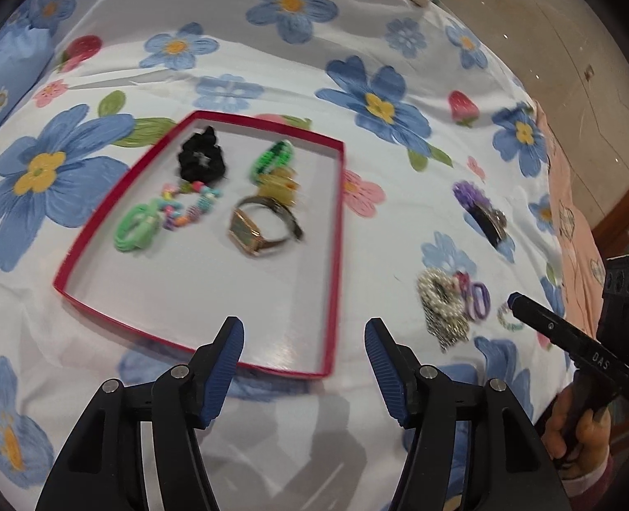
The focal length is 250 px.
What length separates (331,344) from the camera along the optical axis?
0.157 meters

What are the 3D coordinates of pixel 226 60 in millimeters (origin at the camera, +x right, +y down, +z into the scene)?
(-153, -353, 335)

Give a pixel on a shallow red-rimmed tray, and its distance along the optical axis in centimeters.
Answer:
(336,251), 21.2 centimeters

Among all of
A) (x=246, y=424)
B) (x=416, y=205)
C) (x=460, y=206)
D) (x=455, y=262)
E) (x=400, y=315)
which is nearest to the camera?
(x=246, y=424)

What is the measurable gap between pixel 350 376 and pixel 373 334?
0.285 feet

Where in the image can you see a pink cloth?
(570,234)

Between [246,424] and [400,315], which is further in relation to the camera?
[400,315]

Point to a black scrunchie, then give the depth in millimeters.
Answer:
[202, 157], 243 millimeters

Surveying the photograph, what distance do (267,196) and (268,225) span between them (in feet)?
0.097

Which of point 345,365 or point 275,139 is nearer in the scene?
point 345,365

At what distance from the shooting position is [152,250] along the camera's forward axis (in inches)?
7.12

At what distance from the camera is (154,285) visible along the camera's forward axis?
165mm

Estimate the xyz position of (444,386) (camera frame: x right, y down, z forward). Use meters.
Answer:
(0.042, 0.042, 0.066)

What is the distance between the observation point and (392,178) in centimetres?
34.3

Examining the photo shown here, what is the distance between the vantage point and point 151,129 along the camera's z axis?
0.818ft

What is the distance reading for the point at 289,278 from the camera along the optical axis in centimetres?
20.6

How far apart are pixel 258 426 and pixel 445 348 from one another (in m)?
0.182

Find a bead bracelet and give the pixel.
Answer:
[188, 206]

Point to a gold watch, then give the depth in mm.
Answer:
(254, 232), 195 mm

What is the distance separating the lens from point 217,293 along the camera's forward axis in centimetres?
18.0

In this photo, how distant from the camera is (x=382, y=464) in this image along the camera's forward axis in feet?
0.431

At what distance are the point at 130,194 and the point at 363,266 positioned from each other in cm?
23.9
